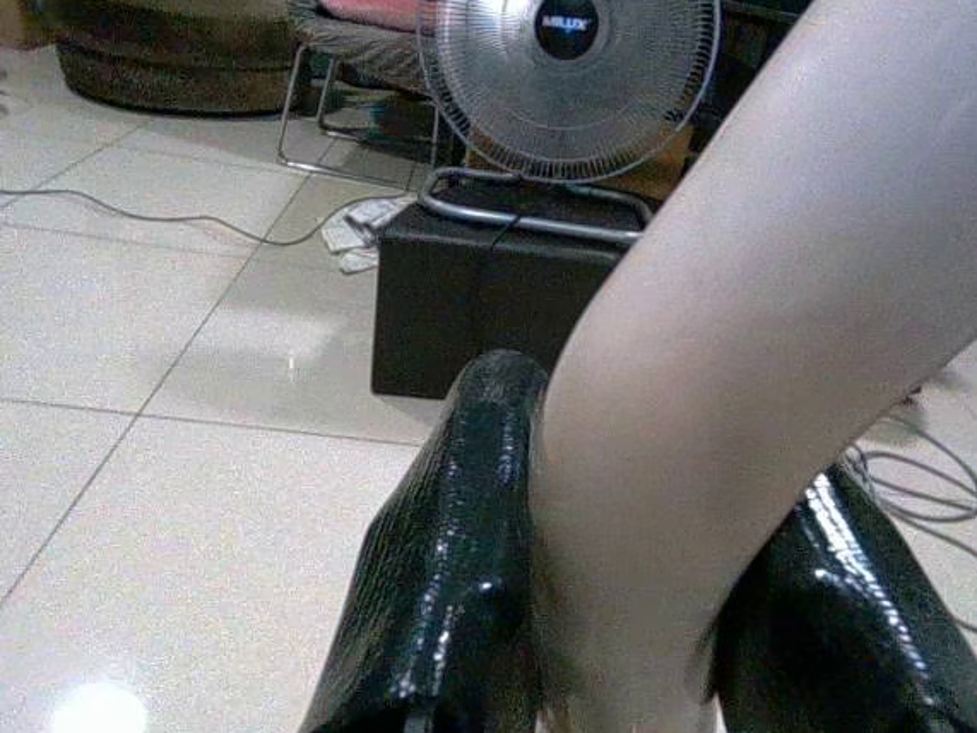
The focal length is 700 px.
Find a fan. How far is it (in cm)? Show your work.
Location: (565, 23)
Edge pixels: (425, 78), (707, 78)
Span in the image = 707 - 425 = 282 px
Physical span ≈ 40.5 cm
Depth = focal length · physical span / span in the image = 700 · 40.5 / 282 = 100.5 cm
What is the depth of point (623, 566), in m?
0.06
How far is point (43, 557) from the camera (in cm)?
77.9
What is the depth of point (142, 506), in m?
0.85
